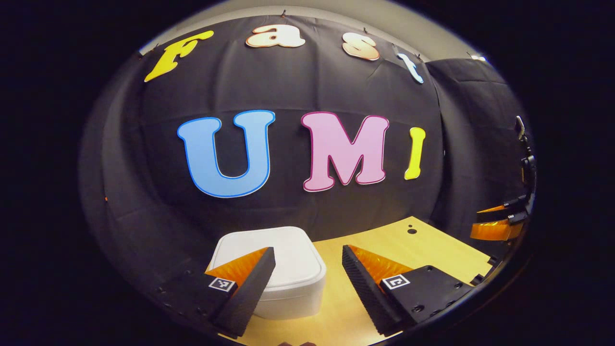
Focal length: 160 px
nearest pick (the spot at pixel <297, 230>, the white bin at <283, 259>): white bin at <283, 259>
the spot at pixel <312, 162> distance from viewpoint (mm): 539
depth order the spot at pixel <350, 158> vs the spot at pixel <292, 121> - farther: spot at pixel <350, 158>
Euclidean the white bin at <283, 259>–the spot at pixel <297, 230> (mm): 113
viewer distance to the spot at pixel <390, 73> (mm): 480
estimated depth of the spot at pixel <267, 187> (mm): 534
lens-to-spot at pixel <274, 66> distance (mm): 399
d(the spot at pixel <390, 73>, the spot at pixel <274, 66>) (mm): 527
